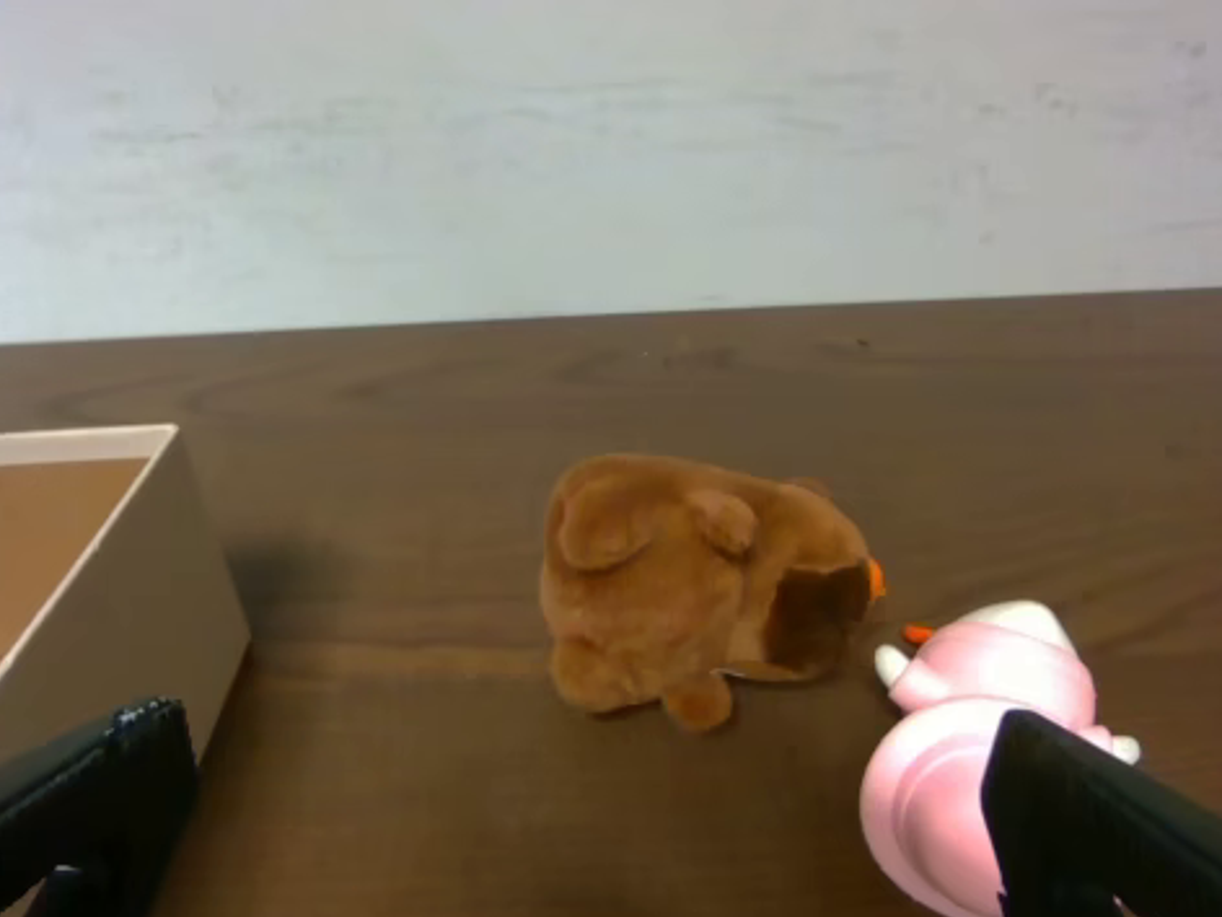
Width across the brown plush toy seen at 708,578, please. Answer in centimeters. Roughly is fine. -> 11 centimeters.
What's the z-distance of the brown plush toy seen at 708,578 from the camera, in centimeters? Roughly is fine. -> 27 centimeters.
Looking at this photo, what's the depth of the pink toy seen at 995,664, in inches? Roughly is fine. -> 10 inches.
